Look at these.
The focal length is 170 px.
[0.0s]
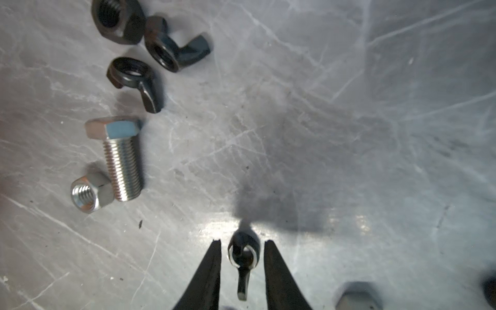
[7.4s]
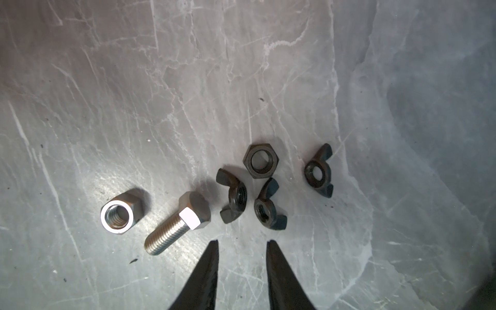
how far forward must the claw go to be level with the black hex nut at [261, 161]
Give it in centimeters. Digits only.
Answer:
5.8
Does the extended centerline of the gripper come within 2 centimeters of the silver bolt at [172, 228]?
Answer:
no
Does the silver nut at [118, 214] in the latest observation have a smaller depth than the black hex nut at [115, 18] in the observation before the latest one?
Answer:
no
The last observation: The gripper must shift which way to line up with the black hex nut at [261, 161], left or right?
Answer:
right
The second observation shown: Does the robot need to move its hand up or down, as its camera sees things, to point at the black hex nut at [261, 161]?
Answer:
up
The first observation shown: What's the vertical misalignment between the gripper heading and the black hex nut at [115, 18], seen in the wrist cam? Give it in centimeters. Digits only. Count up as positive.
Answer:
10.5
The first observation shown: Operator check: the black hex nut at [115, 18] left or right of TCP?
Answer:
left
